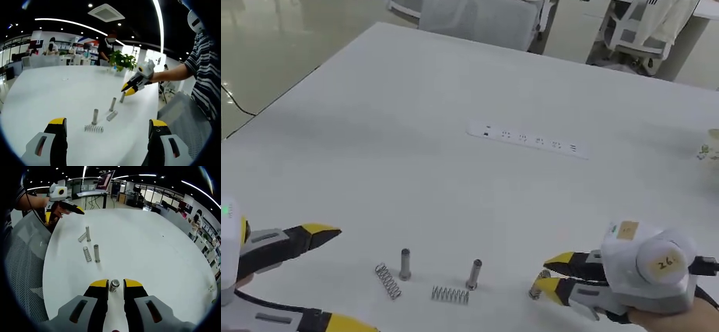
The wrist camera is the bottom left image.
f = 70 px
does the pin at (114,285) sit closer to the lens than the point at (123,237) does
Yes.
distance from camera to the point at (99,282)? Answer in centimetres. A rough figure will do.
9 cm.
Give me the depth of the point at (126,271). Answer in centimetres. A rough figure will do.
19 cm.
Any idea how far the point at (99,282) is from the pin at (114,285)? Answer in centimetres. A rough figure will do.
4 cm.
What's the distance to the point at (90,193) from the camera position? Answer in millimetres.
491 mm.
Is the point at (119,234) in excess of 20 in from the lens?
No.
